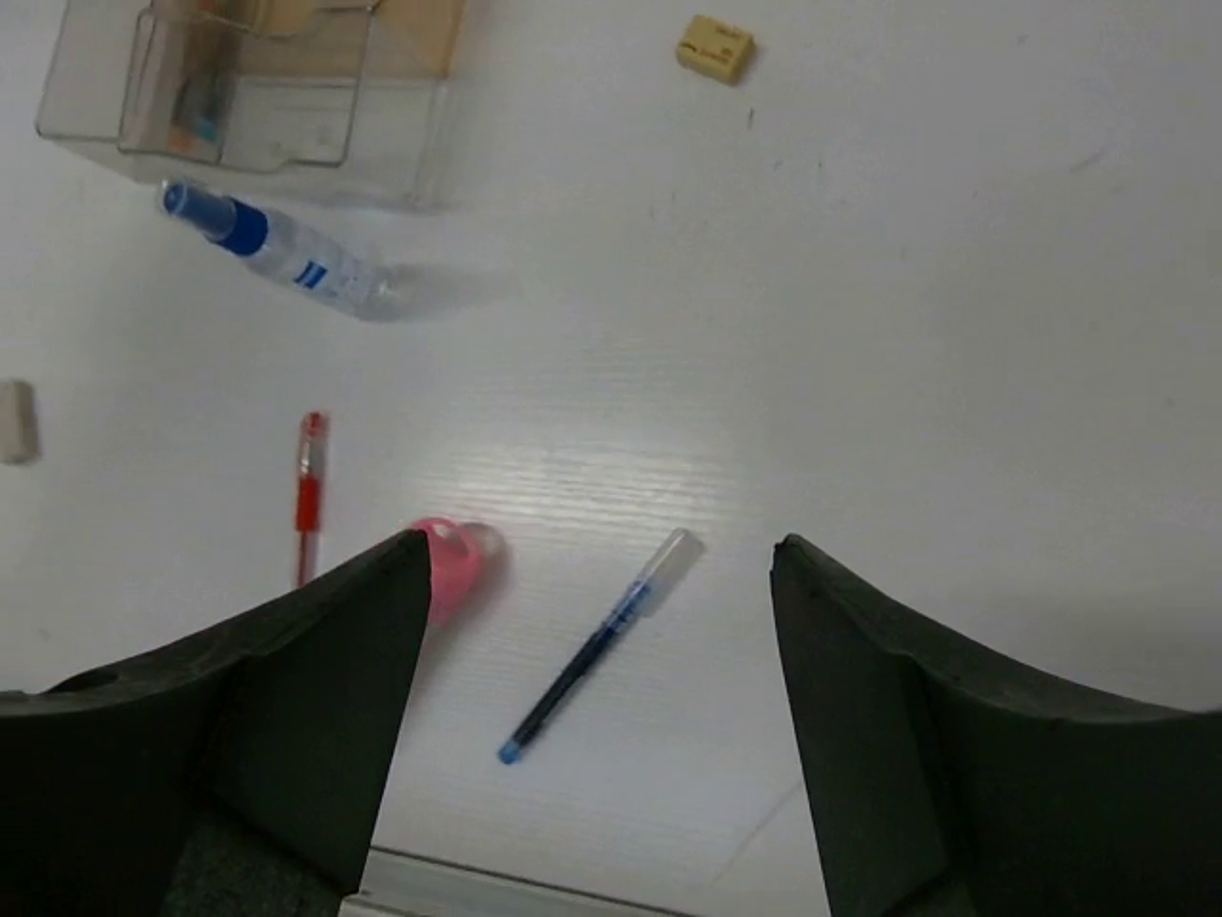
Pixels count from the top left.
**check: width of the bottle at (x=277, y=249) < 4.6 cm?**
yes

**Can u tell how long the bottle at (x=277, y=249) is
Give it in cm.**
approx. 13 cm

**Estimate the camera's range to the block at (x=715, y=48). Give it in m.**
approx. 0.36 m

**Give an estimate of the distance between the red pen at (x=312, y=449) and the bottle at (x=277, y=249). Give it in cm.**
approx. 12 cm

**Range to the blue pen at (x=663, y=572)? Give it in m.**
approx. 0.35 m

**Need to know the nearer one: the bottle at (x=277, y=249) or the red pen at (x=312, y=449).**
the bottle

